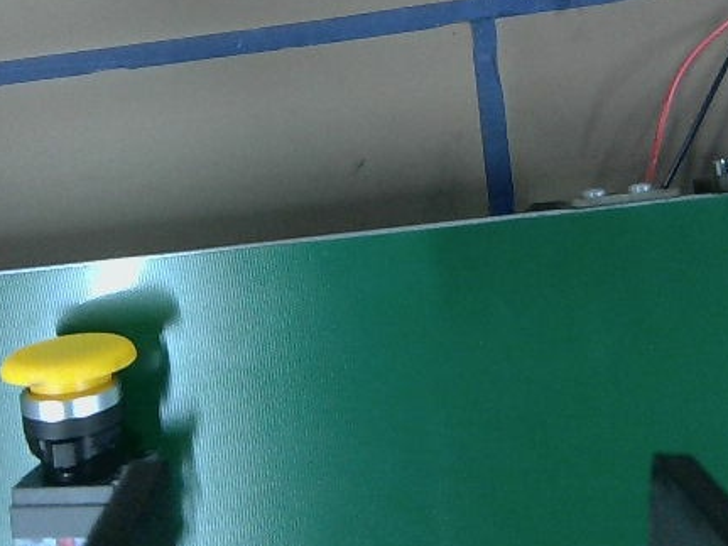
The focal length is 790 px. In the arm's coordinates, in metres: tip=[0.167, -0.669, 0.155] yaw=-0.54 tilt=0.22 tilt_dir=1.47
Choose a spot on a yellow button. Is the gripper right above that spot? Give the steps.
Yellow button: at (65, 365)
Going straight down, the gripper lands at: (414, 399)
Error right in the picture ≈ -0.108 m
Error up in the picture ≈ 0.013 m
Picture right, in the arm's axes = (cos(yaw), sin(yaw)) = (cos(-0.54), sin(-0.54)) = (0.858, -0.514)
Picture up, in the arm's axes = (-sin(yaw), cos(yaw)) = (0.514, 0.858)
Move = error right × picture right + error up × picture up = -0.108 × (0.858, -0.514) + 0.013 × (0.514, 0.858) = (-0.086, 0.067) m
Target = tip + move = (0.167, -0.669) + (-0.086, 0.067) = (0.081, -0.602) m
Distance to move = √((-0.086)² + 0.067²) = 0.109 m
Lined up (within 0.02 m)? 0.109 ≥ 0.02, so no
